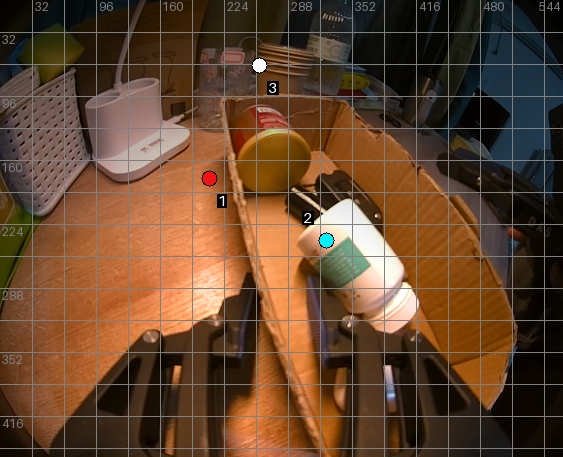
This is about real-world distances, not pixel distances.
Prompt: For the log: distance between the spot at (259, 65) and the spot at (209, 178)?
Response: distance from the spot at (259, 65) to the spot at (209, 178) is roughly 16 cm

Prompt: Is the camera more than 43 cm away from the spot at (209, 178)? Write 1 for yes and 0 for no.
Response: 0

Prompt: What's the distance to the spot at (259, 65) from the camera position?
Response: The spot at (259, 65) is at a depth of 21 cm.

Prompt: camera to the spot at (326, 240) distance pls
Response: In camera coordinates, the spot at (326, 240) has a depth of 11 cm.

